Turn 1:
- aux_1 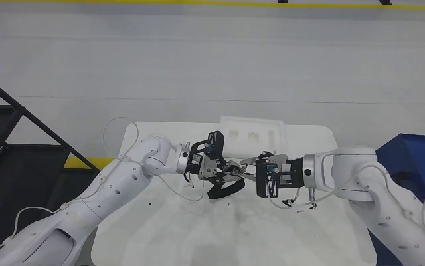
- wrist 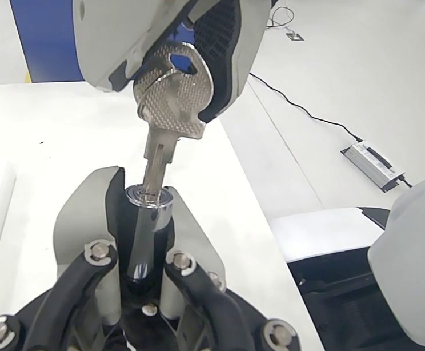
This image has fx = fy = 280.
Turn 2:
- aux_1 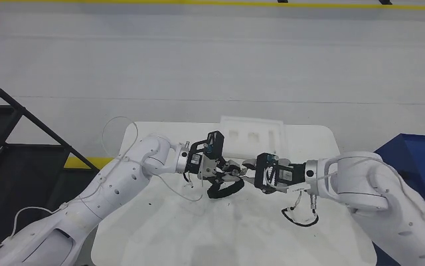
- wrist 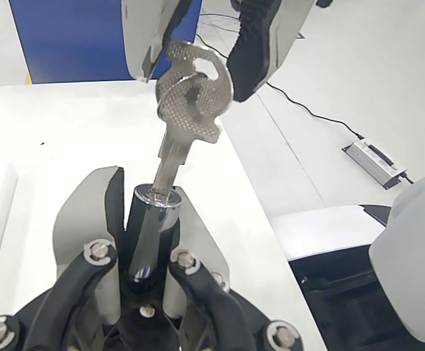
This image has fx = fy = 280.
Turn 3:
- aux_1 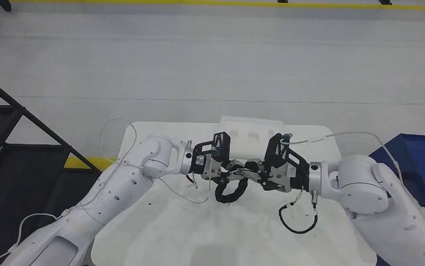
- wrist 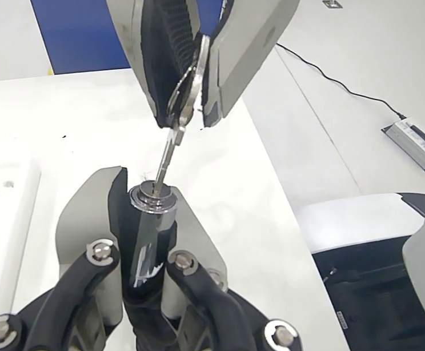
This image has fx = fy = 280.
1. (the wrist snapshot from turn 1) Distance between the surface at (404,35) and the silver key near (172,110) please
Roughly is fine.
Approximately 3.8m.
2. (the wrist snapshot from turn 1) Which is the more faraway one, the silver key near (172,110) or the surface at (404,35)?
The surface at (404,35) is the more distant one.
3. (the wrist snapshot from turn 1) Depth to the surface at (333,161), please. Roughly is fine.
Roughly 1.6m from the viewpoint.
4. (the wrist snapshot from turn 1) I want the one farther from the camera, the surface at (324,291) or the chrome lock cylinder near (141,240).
The surface at (324,291) sits farther back.
